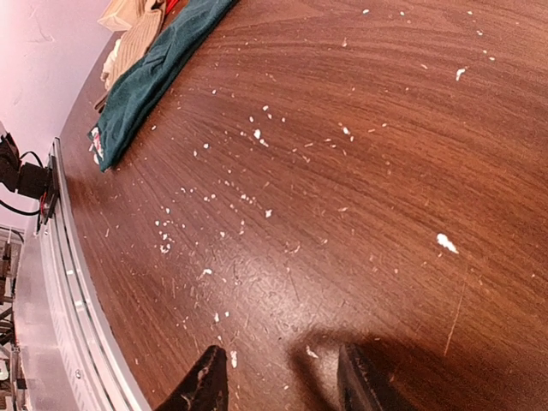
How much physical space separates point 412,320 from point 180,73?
241 millimetres

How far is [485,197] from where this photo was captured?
0.081 metres

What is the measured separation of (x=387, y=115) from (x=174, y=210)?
13.3 cm

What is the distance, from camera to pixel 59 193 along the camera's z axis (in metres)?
0.385

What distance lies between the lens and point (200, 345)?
0.134 m

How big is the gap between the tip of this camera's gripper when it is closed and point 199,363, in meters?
0.030

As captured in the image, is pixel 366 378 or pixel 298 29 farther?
pixel 298 29

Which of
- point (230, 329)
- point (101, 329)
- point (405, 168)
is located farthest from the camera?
point (101, 329)

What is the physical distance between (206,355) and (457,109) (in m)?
0.125

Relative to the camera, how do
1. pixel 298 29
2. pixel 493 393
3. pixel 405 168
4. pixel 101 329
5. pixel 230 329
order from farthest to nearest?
pixel 101 329, pixel 298 29, pixel 230 329, pixel 405 168, pixel 493 393

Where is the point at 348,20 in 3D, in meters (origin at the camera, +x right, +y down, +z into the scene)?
(0.039, -0.099, 0.134)

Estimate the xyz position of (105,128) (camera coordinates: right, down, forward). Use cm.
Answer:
(-18.1, -8.0, 26.3)

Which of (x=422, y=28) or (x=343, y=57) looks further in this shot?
(x=343, y=57)

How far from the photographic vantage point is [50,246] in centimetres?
35.2

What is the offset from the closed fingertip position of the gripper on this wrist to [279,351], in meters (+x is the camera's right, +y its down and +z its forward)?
(-0.001, 0.006, 0.018)

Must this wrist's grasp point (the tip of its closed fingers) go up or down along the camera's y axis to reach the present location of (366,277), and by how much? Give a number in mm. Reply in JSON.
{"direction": "up", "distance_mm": 28}

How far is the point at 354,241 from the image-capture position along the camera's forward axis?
0.105 m

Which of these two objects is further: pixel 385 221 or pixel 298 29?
pixel 298 29

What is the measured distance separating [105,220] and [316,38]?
0.750 ft

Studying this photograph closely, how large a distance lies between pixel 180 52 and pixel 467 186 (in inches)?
8.94

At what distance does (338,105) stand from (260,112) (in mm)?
46

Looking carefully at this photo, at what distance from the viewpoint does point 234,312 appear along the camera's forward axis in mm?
128

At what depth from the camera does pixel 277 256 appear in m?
0.122

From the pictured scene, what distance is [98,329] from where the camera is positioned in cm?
20.4

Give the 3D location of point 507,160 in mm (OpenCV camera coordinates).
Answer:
(79, -15, 78)

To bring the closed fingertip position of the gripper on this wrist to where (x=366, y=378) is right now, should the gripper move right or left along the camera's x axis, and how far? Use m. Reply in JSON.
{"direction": "right", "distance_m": 0.023}

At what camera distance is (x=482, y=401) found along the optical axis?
0.063 meters
